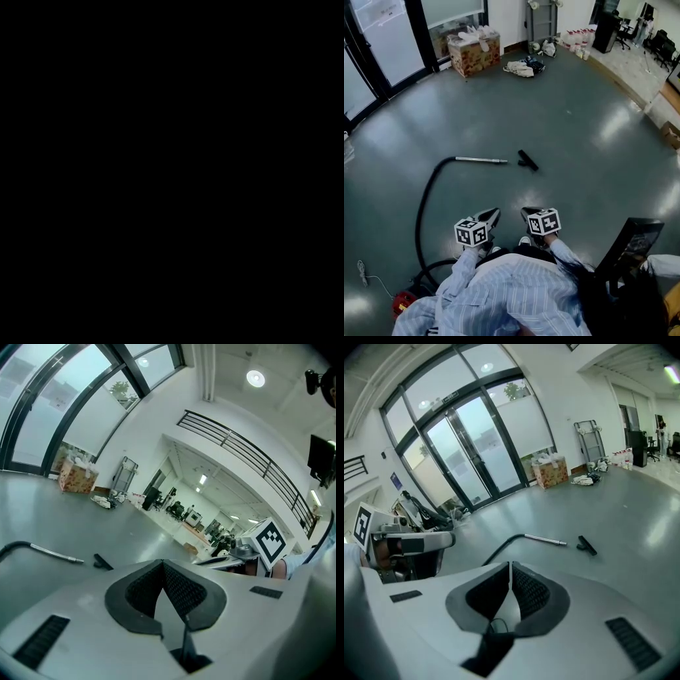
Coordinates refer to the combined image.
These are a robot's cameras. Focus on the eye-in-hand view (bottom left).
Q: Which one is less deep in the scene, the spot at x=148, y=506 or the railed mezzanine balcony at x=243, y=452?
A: The railed mezzanine balcony at x=243, y=452.
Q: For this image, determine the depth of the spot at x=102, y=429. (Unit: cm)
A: About 140.5 cm.
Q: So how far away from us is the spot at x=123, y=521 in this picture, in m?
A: About 1.796 m.
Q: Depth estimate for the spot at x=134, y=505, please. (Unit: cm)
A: About 303.4 cm.
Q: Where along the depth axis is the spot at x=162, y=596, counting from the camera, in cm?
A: About 87.5 cm.
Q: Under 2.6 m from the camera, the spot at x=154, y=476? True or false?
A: False.
